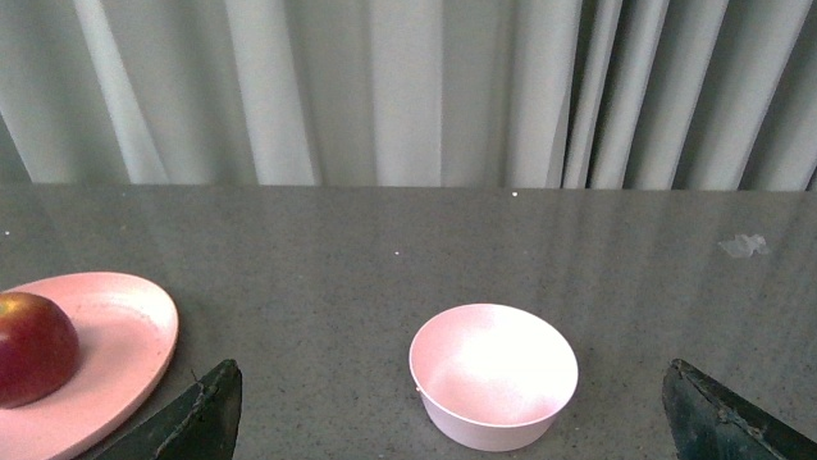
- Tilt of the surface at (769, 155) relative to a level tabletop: 85°
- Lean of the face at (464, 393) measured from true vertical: 84°
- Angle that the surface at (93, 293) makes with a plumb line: 48°
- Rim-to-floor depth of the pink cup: 1.6 in
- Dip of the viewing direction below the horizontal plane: 30°
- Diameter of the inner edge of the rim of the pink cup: 4.6 in
